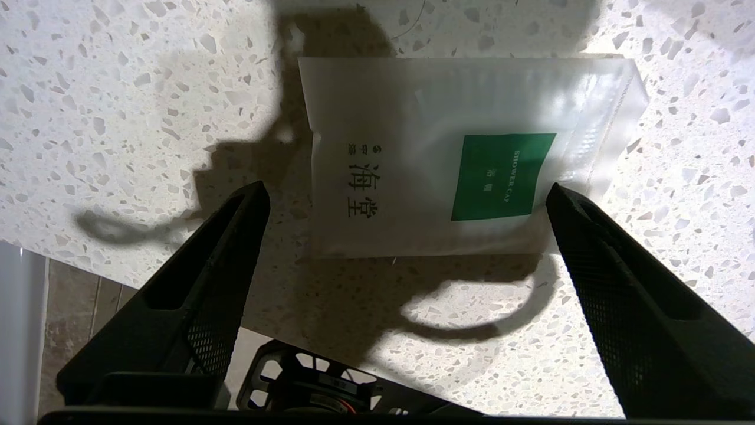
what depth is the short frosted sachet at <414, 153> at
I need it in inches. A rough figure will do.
~5 in

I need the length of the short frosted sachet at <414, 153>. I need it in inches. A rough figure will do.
~4 in

